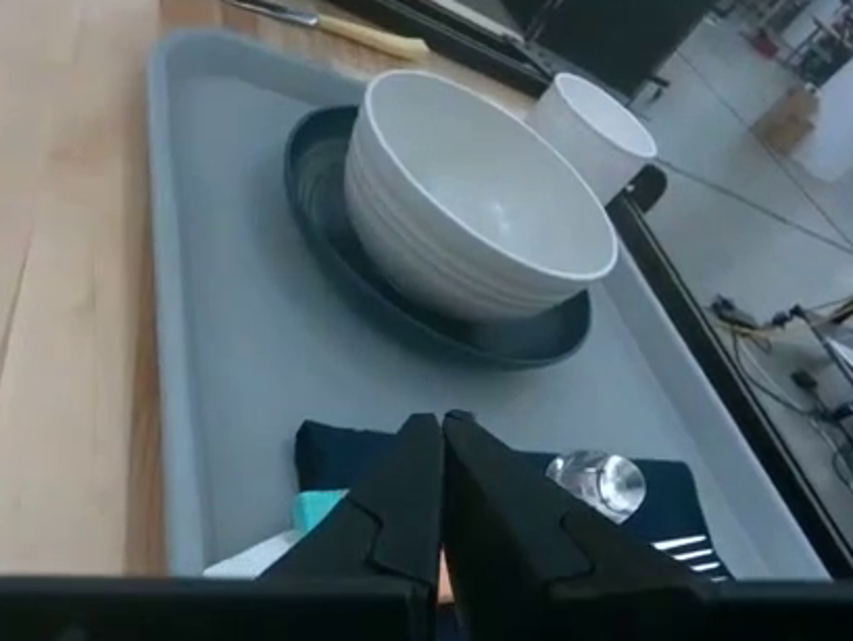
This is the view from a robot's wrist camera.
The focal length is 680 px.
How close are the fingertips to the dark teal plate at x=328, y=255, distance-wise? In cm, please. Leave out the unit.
21.3

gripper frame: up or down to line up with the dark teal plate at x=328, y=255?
down

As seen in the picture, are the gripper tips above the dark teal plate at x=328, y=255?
no

